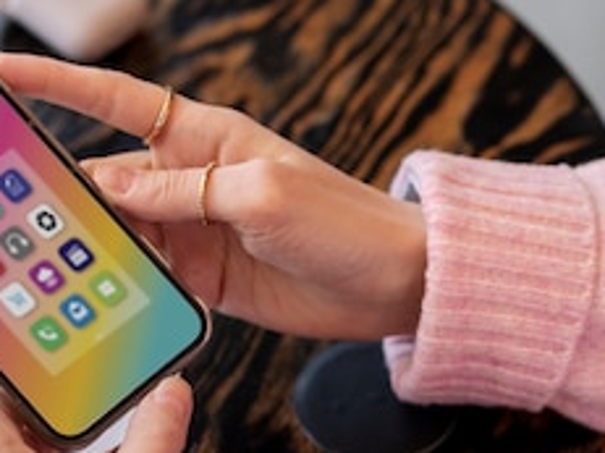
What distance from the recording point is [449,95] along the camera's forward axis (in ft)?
3.31

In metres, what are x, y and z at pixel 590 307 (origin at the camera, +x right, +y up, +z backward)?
(0.13, -0.04, -0.81)

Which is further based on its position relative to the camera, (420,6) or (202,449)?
(420,6)

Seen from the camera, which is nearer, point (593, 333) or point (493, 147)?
point (593, 333)

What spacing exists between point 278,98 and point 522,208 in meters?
0.23

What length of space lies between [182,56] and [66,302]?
11.2 inches

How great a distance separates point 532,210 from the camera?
820mm

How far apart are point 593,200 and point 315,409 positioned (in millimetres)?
171

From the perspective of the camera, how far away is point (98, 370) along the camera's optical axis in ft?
2.55

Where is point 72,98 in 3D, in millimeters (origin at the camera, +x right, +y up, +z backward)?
(-117, 65, -868)

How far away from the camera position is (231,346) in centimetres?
89

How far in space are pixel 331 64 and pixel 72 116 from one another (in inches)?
6.3

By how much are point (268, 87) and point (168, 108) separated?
16cm

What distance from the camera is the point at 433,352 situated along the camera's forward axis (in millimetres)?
809

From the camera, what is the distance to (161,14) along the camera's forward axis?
1057 millimetres

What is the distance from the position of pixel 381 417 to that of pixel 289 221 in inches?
4.8

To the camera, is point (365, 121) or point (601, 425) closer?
point (601, 425)

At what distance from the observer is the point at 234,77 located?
102 centimetres

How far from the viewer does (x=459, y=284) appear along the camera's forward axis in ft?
2.62

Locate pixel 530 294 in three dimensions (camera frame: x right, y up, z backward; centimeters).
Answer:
(11, -3, -80)

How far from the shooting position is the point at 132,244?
0.81 meters
